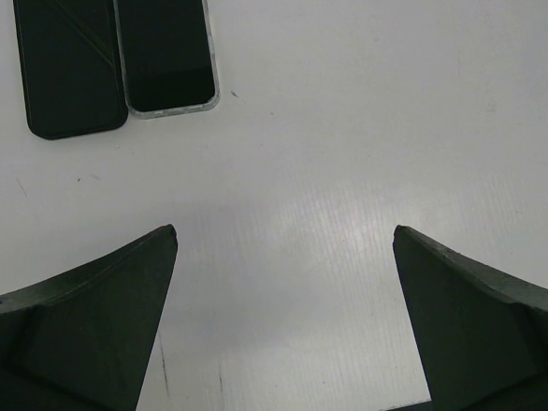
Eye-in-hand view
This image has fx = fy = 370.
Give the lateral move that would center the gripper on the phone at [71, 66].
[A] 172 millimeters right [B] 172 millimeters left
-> B
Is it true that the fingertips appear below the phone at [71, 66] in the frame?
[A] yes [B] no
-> A
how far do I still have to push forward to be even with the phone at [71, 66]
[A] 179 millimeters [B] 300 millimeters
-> A
